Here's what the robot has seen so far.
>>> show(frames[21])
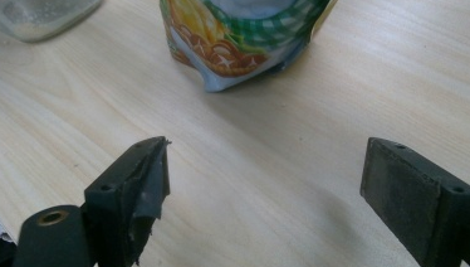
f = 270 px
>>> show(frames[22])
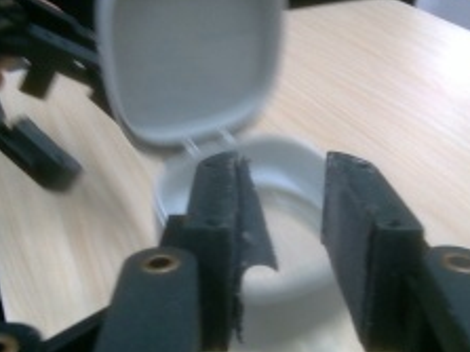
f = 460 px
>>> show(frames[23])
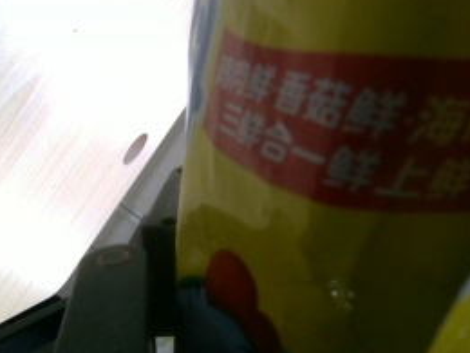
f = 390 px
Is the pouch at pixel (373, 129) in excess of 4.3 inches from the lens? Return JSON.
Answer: {"value": false}
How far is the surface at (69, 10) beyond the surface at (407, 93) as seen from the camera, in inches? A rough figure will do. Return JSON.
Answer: {"value_in": 8}
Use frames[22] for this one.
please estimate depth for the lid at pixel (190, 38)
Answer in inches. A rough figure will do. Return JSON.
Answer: {"value_in": 7}
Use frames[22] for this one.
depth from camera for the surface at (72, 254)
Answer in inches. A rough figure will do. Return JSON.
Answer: {"value_in": 11}
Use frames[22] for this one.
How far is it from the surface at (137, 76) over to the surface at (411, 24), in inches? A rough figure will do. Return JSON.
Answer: {"value_in": 20}
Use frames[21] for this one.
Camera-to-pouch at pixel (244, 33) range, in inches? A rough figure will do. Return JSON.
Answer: {"value_in": 4}
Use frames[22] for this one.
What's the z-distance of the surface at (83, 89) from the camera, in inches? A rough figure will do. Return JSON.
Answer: {"value_in": 17}
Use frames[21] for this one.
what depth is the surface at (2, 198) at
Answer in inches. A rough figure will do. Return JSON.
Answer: {"value_in": 5}
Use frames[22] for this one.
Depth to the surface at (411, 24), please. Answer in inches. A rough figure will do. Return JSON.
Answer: {"value_in": 23}
